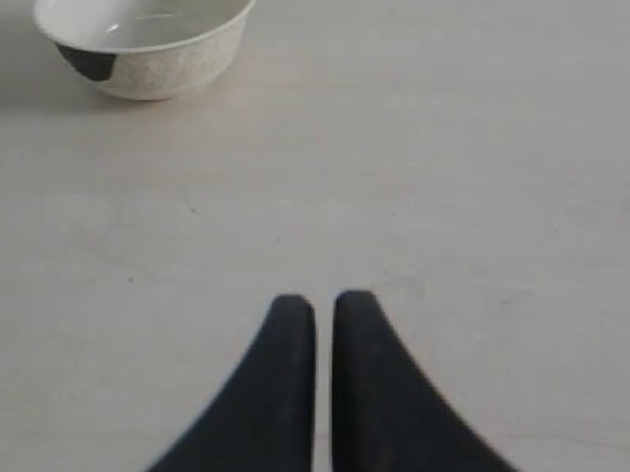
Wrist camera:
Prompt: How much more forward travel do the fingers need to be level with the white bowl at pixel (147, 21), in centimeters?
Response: 39.7 cm

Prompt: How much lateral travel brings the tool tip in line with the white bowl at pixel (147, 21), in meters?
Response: 0.108 m left

